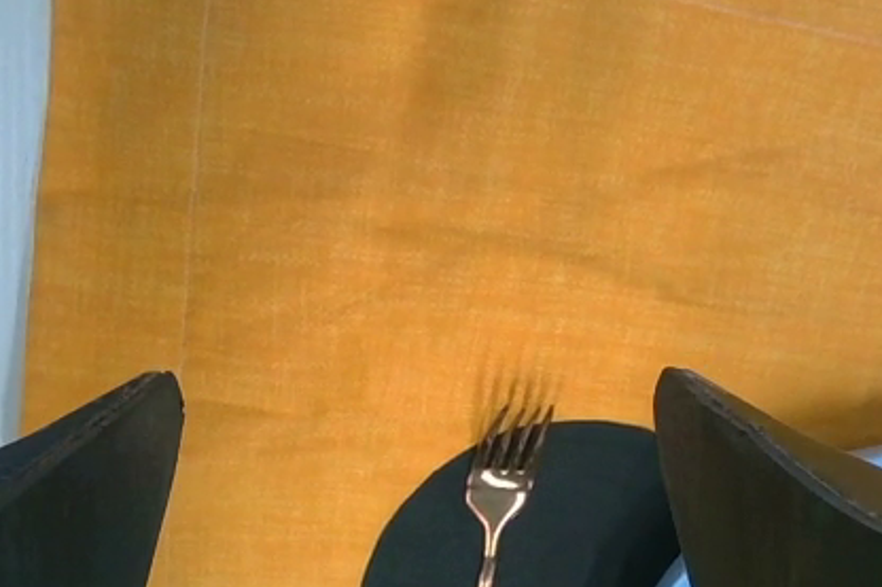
Relative to the jaws, the side-to-side position of the copper fork is 3.3 centimetres right.
The axial distance from the jaws to the copper fork is 6.1 centimetres.
